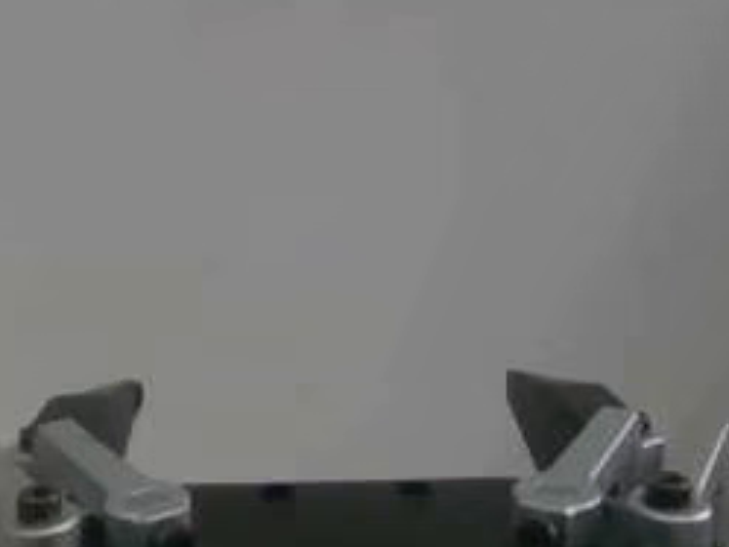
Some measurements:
Depth of the spot at [48, 74] from the viewer?
Answer: Around 51.6 centimeters.
Check: the spot at [106, 273] nearer than 40 centimeters to camera?
Answer: nope
Depth estimate for the spot at [45, 42], please.
Answer: Estimated at 51.4 centimeters.
So how far is the spot at [686, 197] from the spot at [48, 74]?
Answer: The distance is about 37.6 centimeters.
Tell me the distance between the camera and the spot at [358, 273].
Answer: The camera is 55.4 centimeters from the spot at [358, 273].
